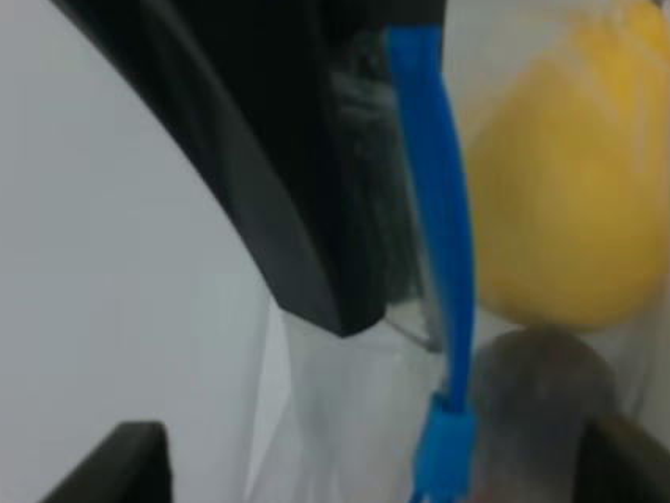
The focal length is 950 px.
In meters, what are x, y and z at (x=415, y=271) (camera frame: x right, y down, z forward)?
(0.010, 0.002, 0.118)

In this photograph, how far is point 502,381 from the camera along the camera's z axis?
0.822ft

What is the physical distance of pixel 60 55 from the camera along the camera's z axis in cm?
43.5

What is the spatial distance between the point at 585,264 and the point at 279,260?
0.108 meters

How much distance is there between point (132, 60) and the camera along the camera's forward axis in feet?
0.390

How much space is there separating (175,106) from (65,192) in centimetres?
33.6

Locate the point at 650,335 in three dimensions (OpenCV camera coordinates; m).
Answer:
(0.086, 0.023, 0.260)

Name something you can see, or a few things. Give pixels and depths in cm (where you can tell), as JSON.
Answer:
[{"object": "yellow fruit", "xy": [577, 184], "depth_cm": 20.4}, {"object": "zip strip", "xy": [439, 445]}]

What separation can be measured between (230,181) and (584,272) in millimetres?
117

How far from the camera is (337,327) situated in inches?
4.86

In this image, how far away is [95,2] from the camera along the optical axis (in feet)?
0.377

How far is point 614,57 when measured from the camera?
203mm

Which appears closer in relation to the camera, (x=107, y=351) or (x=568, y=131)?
(x=568, y=131)

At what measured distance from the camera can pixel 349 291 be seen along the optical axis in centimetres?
12.0

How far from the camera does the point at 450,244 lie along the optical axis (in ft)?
0.368

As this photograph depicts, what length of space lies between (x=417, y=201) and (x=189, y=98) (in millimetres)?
31

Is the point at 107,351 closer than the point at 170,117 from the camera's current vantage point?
No

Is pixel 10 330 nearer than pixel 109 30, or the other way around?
pixel 109 30
